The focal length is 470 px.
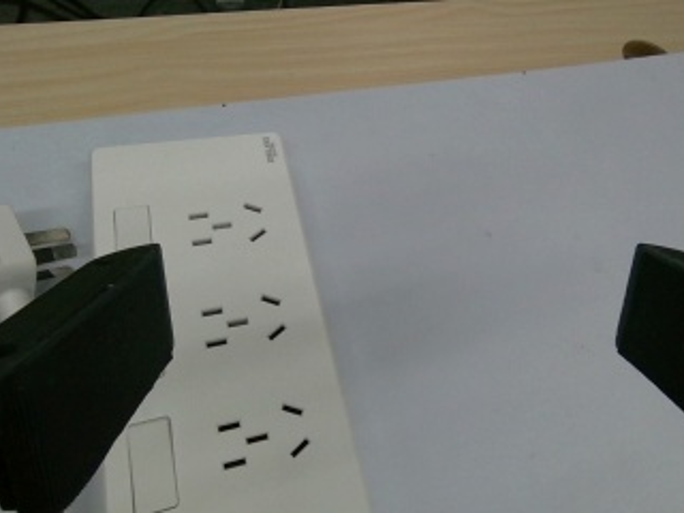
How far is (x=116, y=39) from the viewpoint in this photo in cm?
29.6

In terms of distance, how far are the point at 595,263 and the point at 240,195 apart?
0.191 meters

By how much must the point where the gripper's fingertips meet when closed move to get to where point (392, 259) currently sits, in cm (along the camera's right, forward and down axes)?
(1.0, 12.2, 0.0)

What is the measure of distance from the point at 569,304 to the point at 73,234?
24.4cm

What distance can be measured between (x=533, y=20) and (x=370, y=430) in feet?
1.133

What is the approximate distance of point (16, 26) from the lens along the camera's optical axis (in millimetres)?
289

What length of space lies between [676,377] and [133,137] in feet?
0.814

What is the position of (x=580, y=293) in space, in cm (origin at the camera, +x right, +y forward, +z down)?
(12.6, 23.9, 2.0)

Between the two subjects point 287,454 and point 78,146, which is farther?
point 78,146

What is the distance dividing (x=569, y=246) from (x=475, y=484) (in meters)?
0.136

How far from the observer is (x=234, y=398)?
6.79 inches

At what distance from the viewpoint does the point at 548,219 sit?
0.843 ft

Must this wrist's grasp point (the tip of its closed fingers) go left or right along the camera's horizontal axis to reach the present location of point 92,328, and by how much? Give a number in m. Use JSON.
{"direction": "left", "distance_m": 0.052}

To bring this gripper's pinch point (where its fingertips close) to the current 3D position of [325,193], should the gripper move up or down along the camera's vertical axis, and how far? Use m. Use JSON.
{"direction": "up", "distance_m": 0.035}

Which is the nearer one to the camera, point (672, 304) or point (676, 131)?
point (672, 304)

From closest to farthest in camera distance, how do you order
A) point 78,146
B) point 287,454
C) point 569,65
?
1. point 287,454
2. point 78,146
3. point 569,65

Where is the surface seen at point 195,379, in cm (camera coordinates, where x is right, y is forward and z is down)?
(-5.4, 17.3, 4.5)

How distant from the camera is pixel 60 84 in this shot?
27.7cm

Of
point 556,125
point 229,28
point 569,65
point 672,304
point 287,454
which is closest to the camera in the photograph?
point 672,304

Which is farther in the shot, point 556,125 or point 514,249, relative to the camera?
point 556,125

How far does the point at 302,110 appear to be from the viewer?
0.874 ft

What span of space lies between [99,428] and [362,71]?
0.293 meters

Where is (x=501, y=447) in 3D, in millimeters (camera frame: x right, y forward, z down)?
(70, 200, 84)

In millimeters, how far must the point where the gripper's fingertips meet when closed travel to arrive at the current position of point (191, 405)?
104

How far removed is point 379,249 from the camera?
0.234 m

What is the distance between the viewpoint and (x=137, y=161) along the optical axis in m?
0.210

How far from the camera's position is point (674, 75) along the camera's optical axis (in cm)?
32.9
